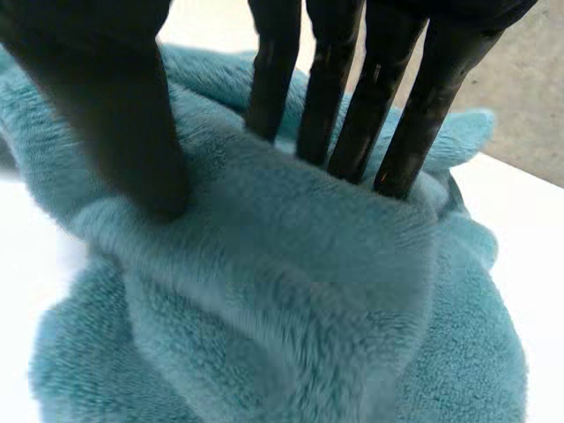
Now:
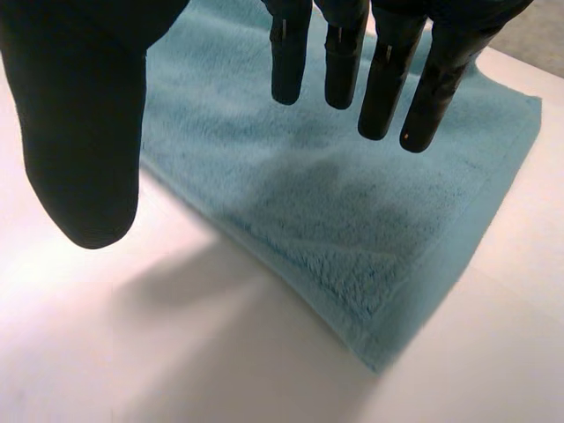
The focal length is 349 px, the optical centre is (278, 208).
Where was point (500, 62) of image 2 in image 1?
out of view
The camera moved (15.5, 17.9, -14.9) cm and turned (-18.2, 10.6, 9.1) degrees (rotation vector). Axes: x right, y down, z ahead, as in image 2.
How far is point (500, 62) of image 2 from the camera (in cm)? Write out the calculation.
Match in image 1: out of view, so can't triangulate
Estimated depth ≈ 53.4 cm
